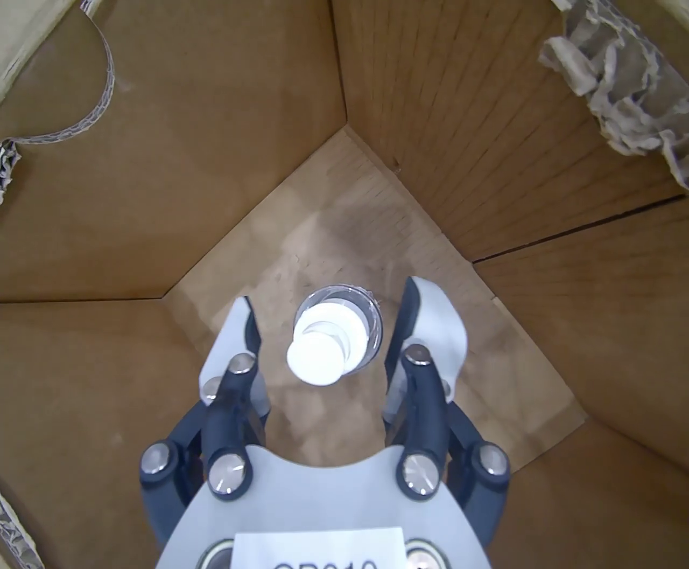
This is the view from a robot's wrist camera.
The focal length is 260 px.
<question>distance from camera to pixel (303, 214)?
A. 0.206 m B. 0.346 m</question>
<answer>A</answer>
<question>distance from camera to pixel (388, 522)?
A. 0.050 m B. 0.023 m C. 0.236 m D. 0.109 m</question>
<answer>A</answer>
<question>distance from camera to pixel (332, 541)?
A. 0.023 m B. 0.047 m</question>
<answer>B</answer>
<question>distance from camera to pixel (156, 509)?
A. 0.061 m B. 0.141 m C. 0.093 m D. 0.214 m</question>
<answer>A</answer>
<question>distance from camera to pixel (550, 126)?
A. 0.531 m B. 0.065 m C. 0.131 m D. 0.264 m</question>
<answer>B</answer>
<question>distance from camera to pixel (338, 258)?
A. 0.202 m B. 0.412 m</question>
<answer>A</answer>
